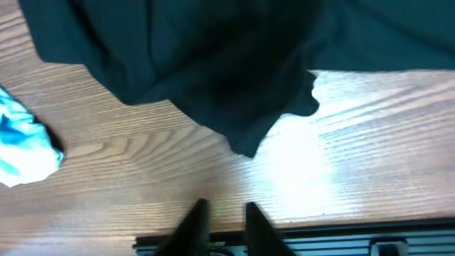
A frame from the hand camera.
(1) For alignment with the blue tee at (20, 145), would you move the gripper left or right?
Solution: From what I can see, left.
(2) Determine the axial distance between the fingertips and the black T-shirt at (212, 71). A rough figure will do.
Solution: Roughly 6 in.
(3) So is the black T-shirt at (212, 71) left of the fingers, or right of them?
Solution: Hmm, left.
(4) How far forward is the blue tee at (20, 145), measured from the fingertips along where the gripper points? A rough figure will do.
Solution: Looks like 7 in.
